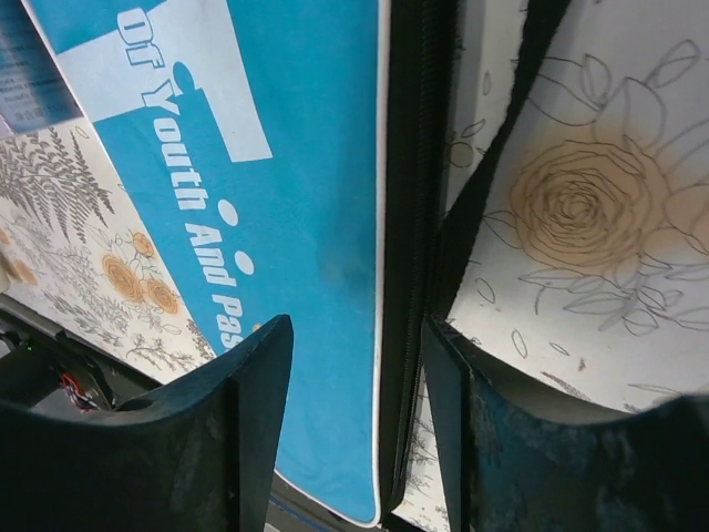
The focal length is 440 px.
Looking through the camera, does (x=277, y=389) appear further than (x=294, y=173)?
No

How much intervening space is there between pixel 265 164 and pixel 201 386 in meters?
0.091

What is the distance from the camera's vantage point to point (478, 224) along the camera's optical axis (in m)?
0.142

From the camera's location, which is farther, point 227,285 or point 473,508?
point 227,285

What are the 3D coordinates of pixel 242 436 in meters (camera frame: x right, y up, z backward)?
(-0.024, -0.033, -0.087)

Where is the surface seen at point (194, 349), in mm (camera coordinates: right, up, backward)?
(-115, -55, -302)

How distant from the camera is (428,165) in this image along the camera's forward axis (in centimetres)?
12.8

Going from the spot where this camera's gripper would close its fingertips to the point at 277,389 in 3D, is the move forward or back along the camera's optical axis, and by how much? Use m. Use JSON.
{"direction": "back", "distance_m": 0.026}

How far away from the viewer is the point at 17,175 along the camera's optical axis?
0.298 meters

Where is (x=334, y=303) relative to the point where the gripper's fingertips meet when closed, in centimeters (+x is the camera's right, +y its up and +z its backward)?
(-0.8, 0.7, -2.0)

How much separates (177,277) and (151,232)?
0.026m

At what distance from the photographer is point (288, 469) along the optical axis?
10.75 inches

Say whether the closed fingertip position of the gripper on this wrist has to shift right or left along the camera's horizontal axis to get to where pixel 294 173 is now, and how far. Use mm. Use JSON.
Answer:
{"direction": "left", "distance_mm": 20}

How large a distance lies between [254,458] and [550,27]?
123 millimetres

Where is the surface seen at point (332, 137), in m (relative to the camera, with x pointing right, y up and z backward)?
(-0.008, 0.040, -0.132)

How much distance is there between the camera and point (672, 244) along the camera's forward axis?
0.381ft

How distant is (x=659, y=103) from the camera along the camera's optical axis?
102 millimetres

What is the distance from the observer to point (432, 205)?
0.138 m

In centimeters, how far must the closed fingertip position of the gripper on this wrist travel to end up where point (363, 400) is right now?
5.7

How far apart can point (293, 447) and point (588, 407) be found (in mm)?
211

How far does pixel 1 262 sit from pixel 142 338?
206 millimetres

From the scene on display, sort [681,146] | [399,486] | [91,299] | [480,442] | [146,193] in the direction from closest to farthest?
[480,442], [681,146], [146,193], [399,486], [91,299]

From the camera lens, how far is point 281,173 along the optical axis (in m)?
0.151

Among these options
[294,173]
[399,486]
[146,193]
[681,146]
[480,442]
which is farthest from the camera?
[399,486]

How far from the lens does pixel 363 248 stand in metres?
0.146

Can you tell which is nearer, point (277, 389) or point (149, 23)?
point (277, 389)
